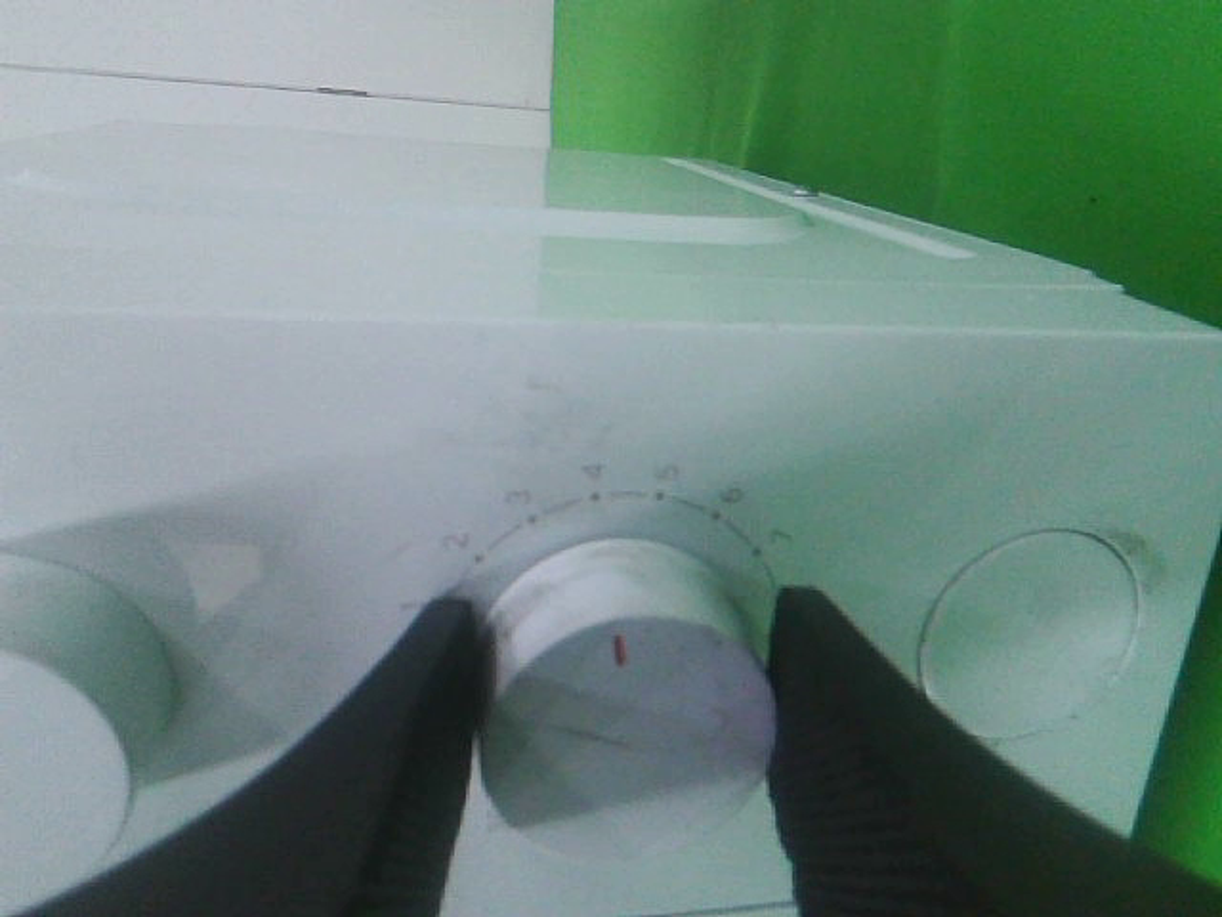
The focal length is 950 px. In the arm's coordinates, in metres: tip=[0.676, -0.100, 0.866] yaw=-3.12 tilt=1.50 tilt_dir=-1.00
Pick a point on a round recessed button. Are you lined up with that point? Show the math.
Round recessed button: pixel (1032, 629)
Spot straight below the gripper: (613, 672)
Offset right in the picture ≈ -0.003 m
Offset up in the picture ≈ 0.011 m
Picture right, in the arm's axes = (cos(yaw), sin(yaw)) = (cos(-3.12), sin(-3.12)) = (-1.000, -0.022)
Picture up, in the arm's axes = (-sin(yaw), cos(yaw)) = (0.022, -1.000)
Move = offset right * picture right + offset up * picture up = -0.003 * (-1.000, -0.022) + 0.011 * (0.022, -1.000) = (0.003, -0.011) m
Goal = tip + move = (0.676, -0.100) + (0.003, -0.011) = (0.679, -0.111) m
Distance to move = sqrt(0.003^2 + (-0.011)^2) = 0.011 m
Lined up (within 0.02 m)? 0.011 < 0.02, so yes
